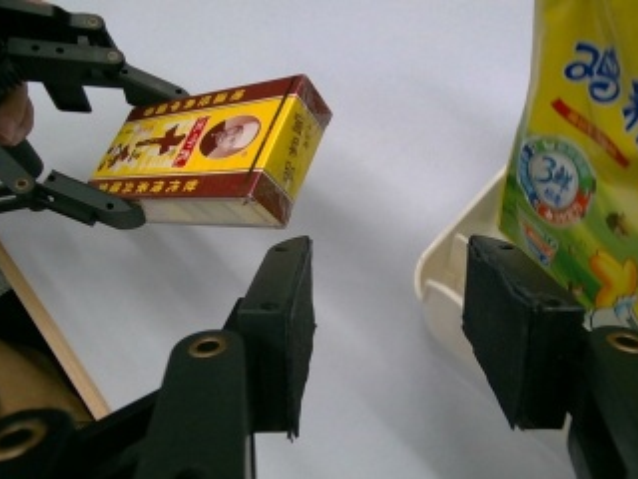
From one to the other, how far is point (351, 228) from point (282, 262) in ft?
0.661

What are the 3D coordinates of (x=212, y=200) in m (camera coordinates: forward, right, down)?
(0.168, -0.040, -0.015)

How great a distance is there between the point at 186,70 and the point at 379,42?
0.569 feet

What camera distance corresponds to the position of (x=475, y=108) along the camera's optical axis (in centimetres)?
31.7

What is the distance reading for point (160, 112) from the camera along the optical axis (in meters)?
0.222

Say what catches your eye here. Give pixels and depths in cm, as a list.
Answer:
- tray [449,266]: 22.3 cm
- spice box [220,150]: 17.8 cm

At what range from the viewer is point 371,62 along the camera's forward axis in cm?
36.0

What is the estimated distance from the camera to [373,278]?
26.8 centimetres

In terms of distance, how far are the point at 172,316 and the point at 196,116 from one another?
137mm

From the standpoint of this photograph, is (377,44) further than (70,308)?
Yes

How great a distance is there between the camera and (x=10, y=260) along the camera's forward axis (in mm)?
332

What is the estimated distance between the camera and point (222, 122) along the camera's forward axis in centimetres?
18.8

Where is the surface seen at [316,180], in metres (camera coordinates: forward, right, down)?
(0.312, -0.001, -0.042)

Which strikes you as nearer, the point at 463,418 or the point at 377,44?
the point at 463,418

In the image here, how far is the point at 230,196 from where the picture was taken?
16.0cm

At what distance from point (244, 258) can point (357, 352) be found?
99mm

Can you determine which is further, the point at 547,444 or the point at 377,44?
the point at 377,44

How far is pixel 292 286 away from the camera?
0.263ft
